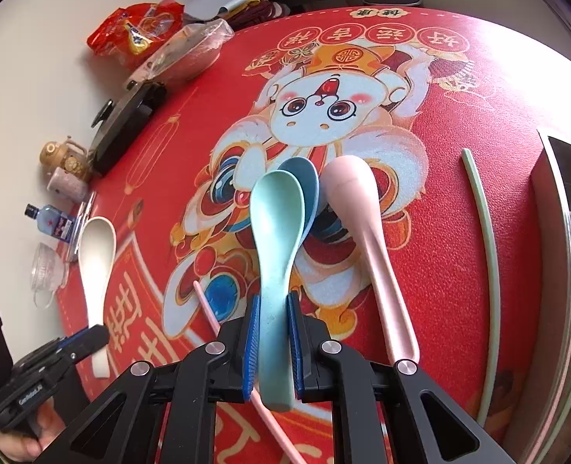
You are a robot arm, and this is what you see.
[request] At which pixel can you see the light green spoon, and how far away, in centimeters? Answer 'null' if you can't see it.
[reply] (278, 234), 14.4 cm
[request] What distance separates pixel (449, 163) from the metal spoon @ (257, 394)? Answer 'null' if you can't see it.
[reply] null
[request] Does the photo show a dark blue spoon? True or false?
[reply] True
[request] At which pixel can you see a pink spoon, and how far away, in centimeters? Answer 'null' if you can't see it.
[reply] (362, 226), 13.8 cm
